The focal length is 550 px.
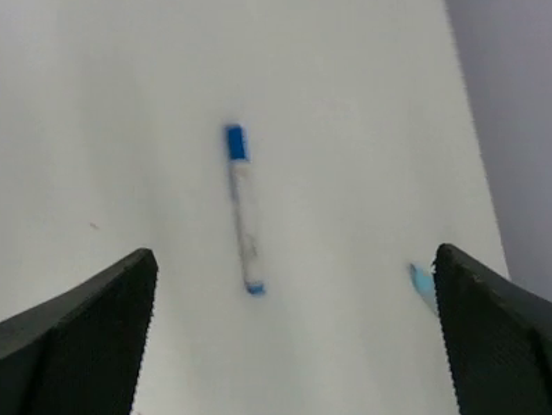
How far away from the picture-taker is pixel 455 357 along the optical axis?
0.13 m

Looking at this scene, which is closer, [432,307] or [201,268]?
[201,268]

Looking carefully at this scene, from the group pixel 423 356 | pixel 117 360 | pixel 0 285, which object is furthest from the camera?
pixel 423 356

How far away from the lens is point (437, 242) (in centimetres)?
64.9

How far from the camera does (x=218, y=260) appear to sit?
0.45 meters

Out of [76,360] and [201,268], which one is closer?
[76,360]

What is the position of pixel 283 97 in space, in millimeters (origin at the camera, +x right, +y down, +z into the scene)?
(8, -106, 522)

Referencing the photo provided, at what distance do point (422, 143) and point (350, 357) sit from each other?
282 millimetres

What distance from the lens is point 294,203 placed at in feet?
1.67

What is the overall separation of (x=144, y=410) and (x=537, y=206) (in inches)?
24.39

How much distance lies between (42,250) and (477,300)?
318 millimetres

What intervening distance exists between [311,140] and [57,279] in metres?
0.27

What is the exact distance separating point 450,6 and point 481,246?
1.213 ft

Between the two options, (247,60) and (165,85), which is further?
(247,60)

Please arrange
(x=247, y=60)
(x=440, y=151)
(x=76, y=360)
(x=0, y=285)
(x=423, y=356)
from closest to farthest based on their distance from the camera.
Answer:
(x=76, y=360) < (x=0, y=285) < (x=247, y=60) < (x=423, y=356) < (x=440, y=151)

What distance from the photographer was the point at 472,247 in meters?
0.70

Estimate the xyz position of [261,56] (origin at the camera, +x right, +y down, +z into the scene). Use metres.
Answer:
(-0.013, -0.143, 0.511)

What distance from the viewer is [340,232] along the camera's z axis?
544 millimetres

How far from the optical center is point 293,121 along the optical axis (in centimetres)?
52.5

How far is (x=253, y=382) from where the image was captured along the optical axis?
451 millimetres

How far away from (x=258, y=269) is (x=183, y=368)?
9.8 cm

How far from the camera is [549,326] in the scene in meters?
0.09

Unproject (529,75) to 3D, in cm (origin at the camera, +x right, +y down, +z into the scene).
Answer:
(35.5, -18.5, 74.0)
